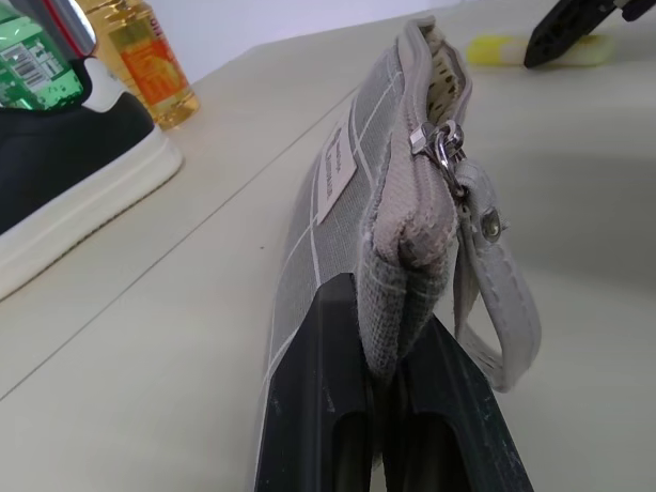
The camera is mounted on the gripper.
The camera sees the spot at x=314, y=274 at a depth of 14 centimetres.
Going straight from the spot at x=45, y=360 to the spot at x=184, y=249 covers 10 centimetres.
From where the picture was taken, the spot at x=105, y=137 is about 33 centimetres away.
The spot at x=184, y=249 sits 27 centimetres from the camera.
